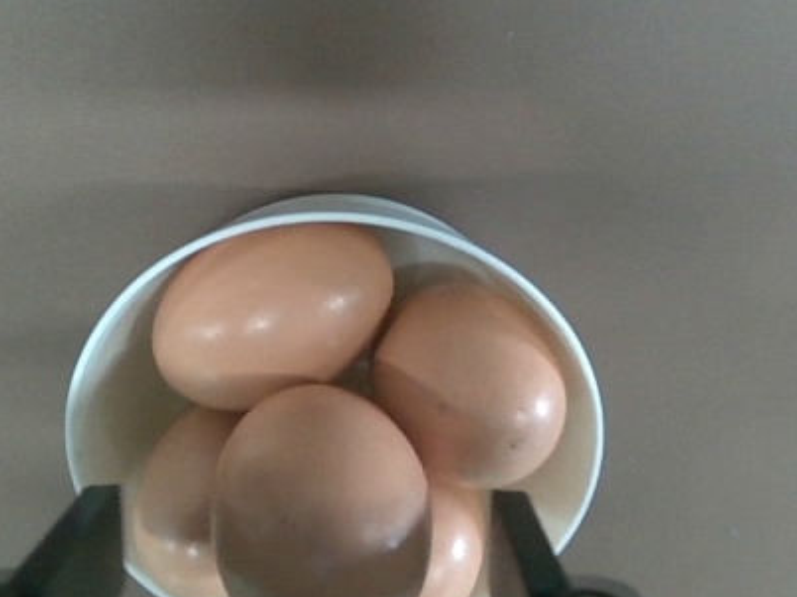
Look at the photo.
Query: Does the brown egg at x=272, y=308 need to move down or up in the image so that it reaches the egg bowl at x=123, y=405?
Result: down
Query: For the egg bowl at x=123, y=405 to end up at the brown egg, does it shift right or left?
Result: right
